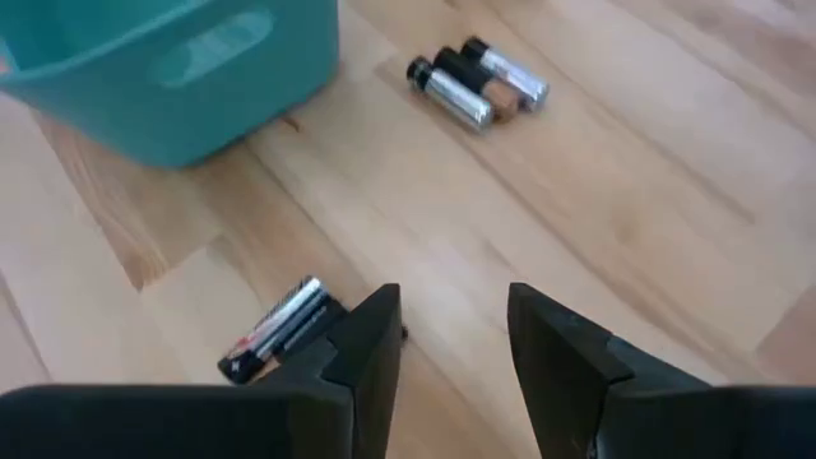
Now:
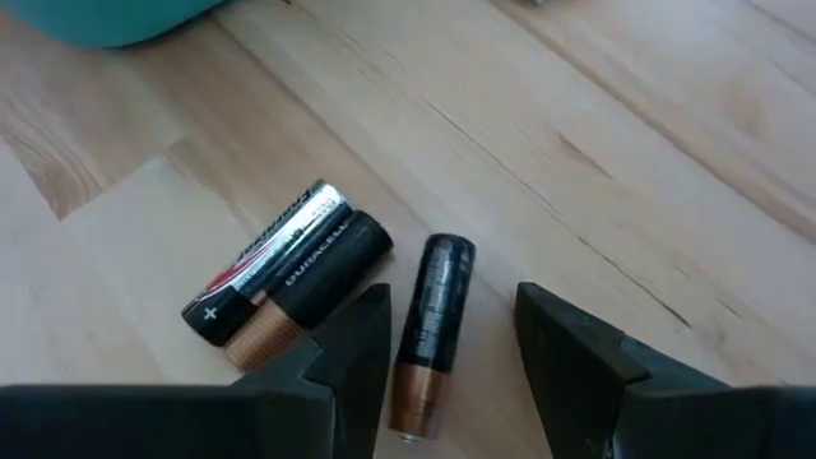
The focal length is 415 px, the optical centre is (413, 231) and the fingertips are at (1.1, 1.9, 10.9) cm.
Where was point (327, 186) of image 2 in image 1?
[314, 279]
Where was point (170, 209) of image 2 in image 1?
[210, 287]
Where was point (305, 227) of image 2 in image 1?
[299, 307]
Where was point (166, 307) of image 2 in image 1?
[206, 359]
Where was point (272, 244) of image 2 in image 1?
[277, 318]
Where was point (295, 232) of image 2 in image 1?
[293, 311]
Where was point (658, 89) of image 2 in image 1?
[562, 204]
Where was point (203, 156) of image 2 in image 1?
[234, 248]
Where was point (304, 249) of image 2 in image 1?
[297, 323]
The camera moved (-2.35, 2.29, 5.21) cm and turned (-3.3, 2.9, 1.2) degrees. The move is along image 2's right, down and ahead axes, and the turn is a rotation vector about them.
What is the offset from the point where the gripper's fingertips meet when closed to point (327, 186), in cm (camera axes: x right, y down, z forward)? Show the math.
Same point in image 1: (314, 279)
Lens distortion: small
With the camera's turn undone = (314, 279) rotated by (3.3, -2.9, -1.2) degrees = (293, 258)
Parallax in y = 258 - 186 = 72 px
Pixels from centre = 258 - 231 = 27 px
Depth = (focal length * move down - pixels from centre * move ahead) / parallax = (415 * 2.29 - 27 * 5.21) / 72 = (950.35 - 140.67) / 72 = 809.68 / 72 = 11.2 cm
Right of the camera = (x - centre x) * depth / focal length = (327 - 413) * 11.2 / 415 = -2.3 cm
Down from the camera = (y - centre y) * depth / focal length = (186 - 231) * 11.2 / 415 = -1.2 cm
Offset = (right, down, depth) - fingertips = (-2.3, -1.2, 11.2) - (1.1, 1.9, 10.9) = (-3.4, -3.1, 0.3) cm
Between the fingers? no
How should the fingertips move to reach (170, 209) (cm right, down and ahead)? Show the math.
Same point in image 1: (210, 287)
Lens distortion: small
With the camera's turn undone = (210, 287) rotated by (3.3, -2.9, -1.2) degrees = (186, 269)
Parallax in y = 269 - 209 = 60 px
Pixels from centre = 269 - 231 = 38 px
Depth = (focal length * move down - pixels from centre * move ahead) / parallax = (415 * 2.29 - 38 * 5.21) / 60 = (950.35 - 197.98) / 60 = 752.37 / 60 = 12.5 cm
Right of the camera = (x - centre x) * depth / focal length = (170 - 413) * 12.5 / 415 = -7.3 cm
Down from the camera = (y - centre y) * depth / focal length = (209 - 231) * 12.5 / 415 = -0.7 cm
Offset = (right, down, depth) - fingertips = (-7.3, -0.7, 12.5) - (1.1, 1.9, 10.9) = (-8.4, -2.6, 1.6) cm
Between the fingers? no
